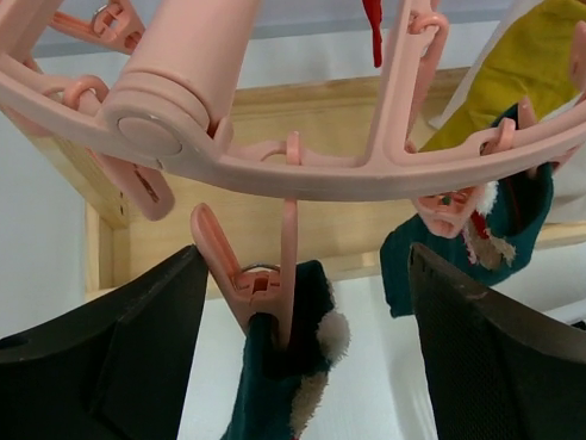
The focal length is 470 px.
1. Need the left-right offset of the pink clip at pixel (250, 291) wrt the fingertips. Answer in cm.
1.5 cm left to line up with the pink clip at pixel (250, 291).
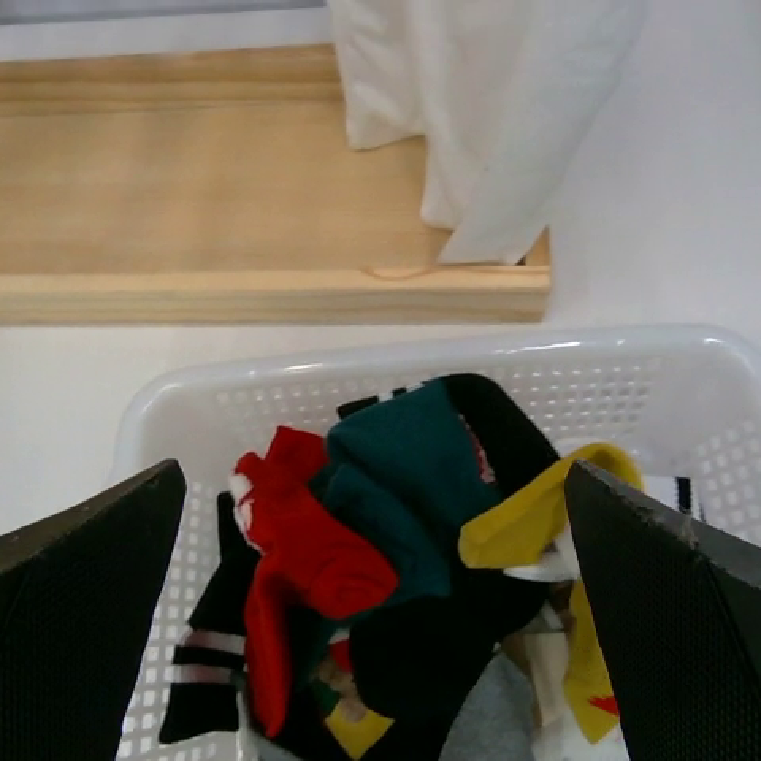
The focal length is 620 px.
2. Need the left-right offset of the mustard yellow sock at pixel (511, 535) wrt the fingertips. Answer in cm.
6.4 cm right to line up with the mustard yellow sock at pixel (511, 535).
